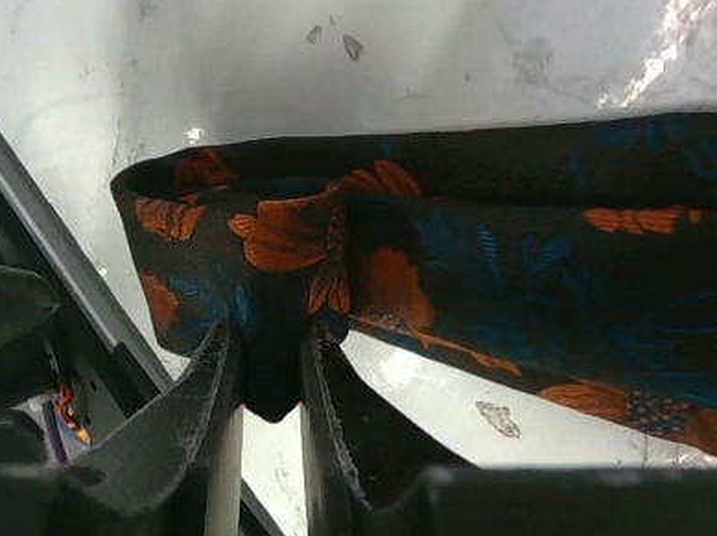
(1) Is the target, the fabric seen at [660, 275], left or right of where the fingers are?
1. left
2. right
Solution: 2
